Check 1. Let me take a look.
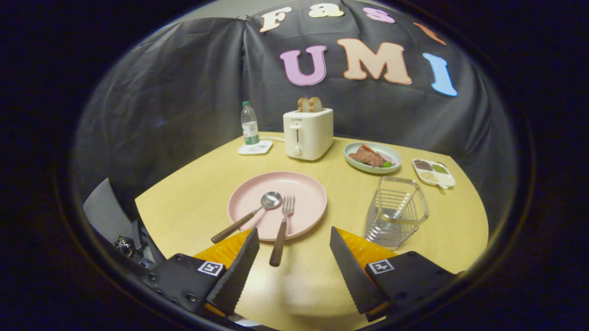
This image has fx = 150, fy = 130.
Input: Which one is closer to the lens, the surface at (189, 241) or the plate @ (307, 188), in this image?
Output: The surface at (189, 241).
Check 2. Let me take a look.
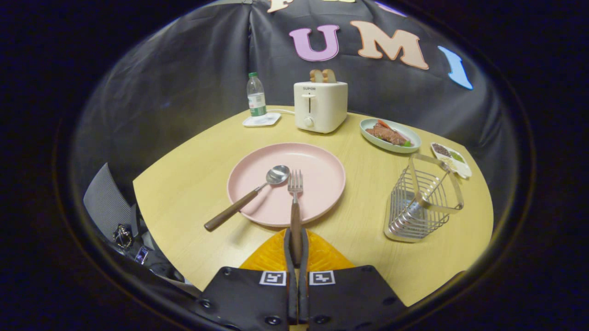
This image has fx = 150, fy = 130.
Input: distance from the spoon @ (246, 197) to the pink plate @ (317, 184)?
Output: Roughly 126 mm in a straight line.
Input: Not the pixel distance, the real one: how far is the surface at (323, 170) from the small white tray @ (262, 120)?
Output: Just about 361 mm.
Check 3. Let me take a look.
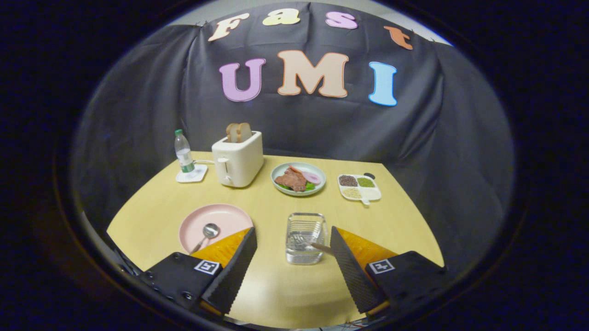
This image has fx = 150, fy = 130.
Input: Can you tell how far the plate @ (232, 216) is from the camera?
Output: 381 mm or so.
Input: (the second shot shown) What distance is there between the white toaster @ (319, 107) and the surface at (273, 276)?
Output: I get 406 mm.
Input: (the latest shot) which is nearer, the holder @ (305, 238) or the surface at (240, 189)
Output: The holder @ (305, 238) is nearer the lens.
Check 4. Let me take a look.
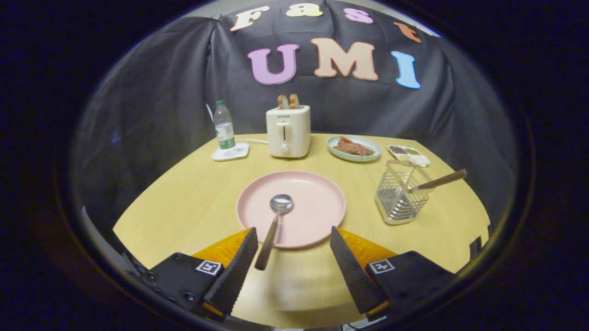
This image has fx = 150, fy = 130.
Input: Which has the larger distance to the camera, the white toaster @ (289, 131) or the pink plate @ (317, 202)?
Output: That's the white toaster.
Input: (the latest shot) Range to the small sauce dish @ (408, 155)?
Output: Its depth is about 462 mm.
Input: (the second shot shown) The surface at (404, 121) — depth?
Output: About 547 mm.
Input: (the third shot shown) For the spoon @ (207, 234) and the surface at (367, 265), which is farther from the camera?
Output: The spoon @ (207, 234) sits farther back.
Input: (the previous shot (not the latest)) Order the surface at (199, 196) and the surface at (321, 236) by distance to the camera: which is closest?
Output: The surface at (321, 236) is the nearer one.
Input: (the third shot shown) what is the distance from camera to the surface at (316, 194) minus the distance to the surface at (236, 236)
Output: Roughly 390 mm farther from the camera.
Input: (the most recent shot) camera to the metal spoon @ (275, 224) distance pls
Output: It's 220 mm away.
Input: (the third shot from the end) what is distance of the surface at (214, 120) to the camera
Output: Maybe 743 mm.
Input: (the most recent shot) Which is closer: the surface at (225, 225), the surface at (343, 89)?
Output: The surface at (225, 225) sits closer.
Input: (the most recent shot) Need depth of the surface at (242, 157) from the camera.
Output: The surface at (242, 157) sits about 507 mm away.
